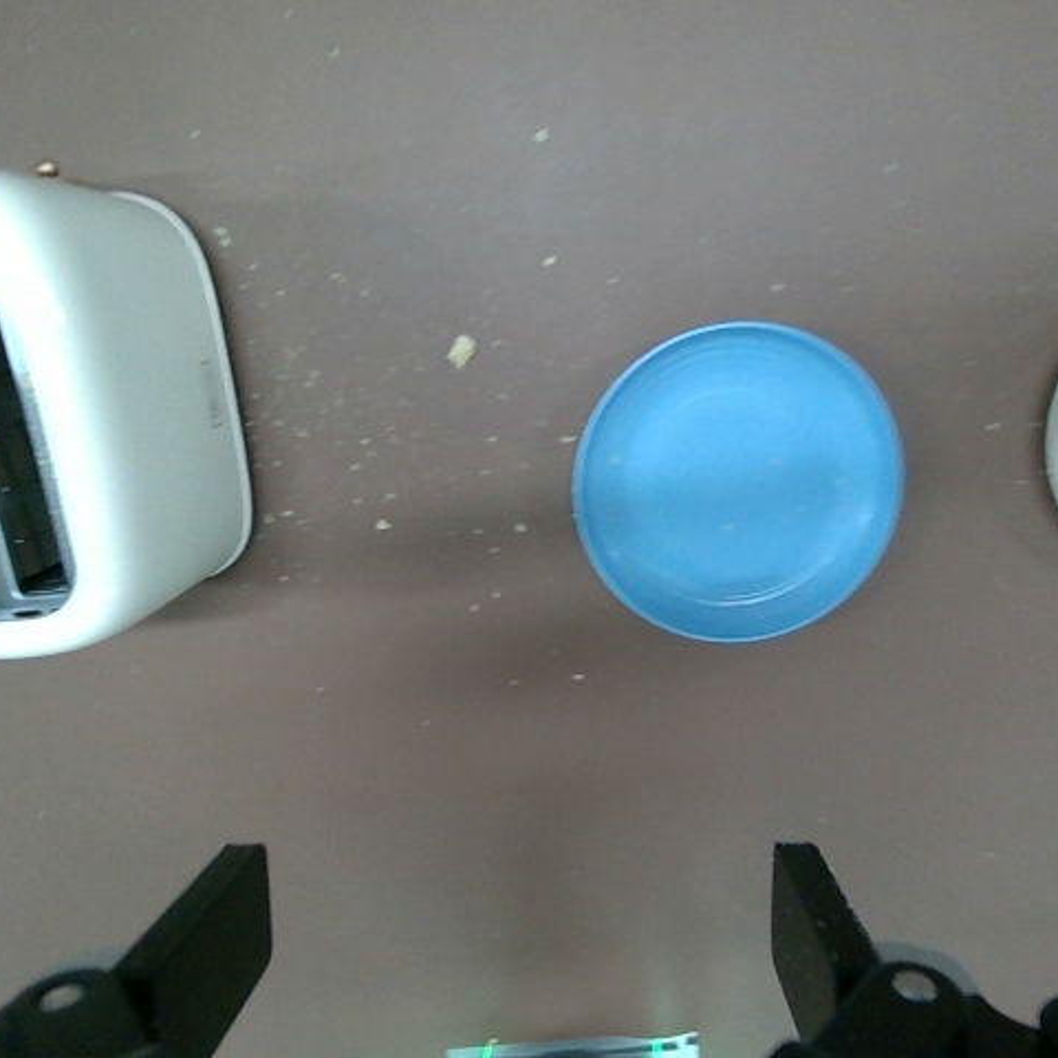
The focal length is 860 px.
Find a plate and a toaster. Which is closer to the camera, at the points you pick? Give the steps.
Plate: at (739, 461), depth ~ 53.3 cm
Toaster: at (54, 303), depth ~ 36.4 cm
Comparison: 36.4 < 53.3
Answer: toaster
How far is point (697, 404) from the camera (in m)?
0.523
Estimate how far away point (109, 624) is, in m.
0.403
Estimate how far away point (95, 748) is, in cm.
59.2
